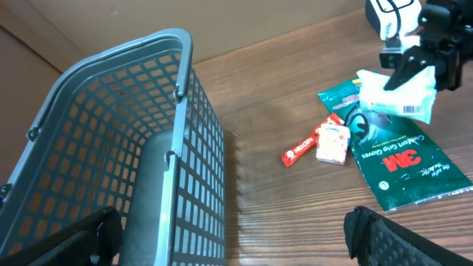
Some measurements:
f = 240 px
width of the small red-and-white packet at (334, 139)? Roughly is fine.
about 55 mm
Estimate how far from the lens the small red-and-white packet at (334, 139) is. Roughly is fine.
about 476 mm
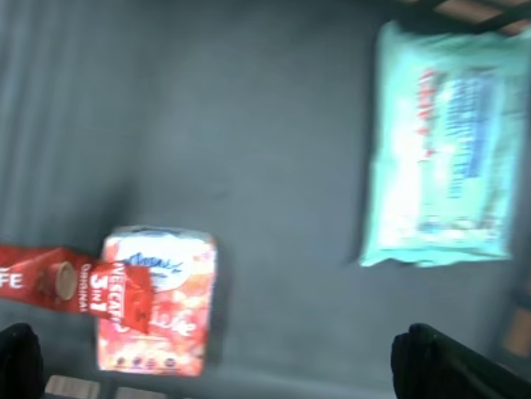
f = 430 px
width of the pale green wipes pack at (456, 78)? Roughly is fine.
about 70 mm
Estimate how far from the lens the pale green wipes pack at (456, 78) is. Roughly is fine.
about 199 mm
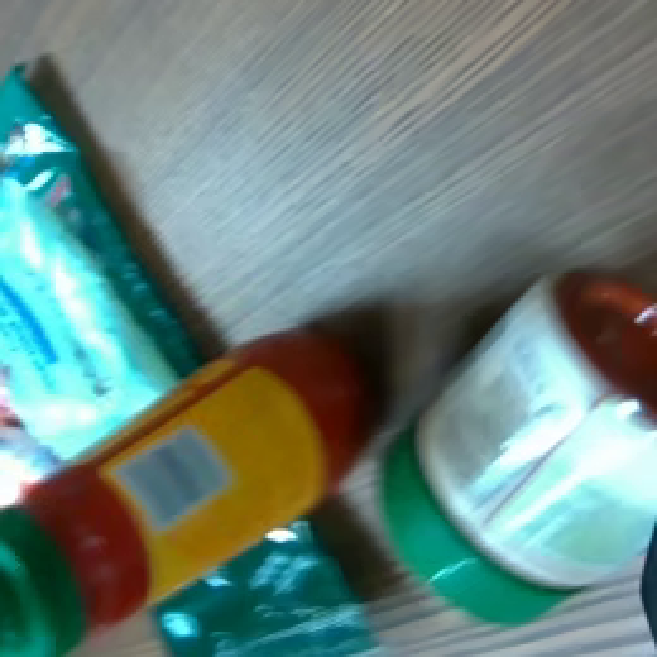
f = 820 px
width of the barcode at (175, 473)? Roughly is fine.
about 27 mm
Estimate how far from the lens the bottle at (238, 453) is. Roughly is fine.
about 242 mm
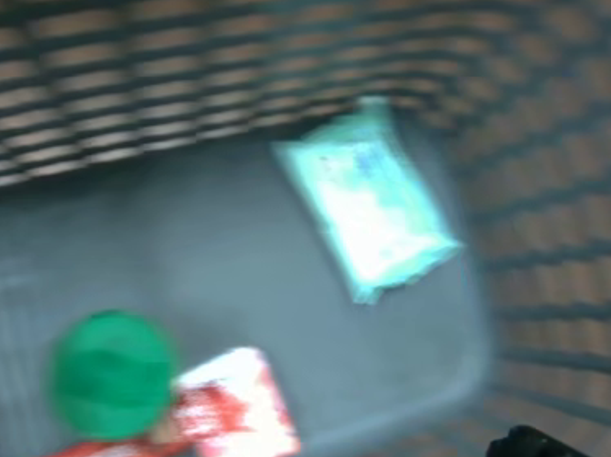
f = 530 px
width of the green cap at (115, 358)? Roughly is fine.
about 60 mm
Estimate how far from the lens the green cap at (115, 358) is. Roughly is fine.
about 272 mm
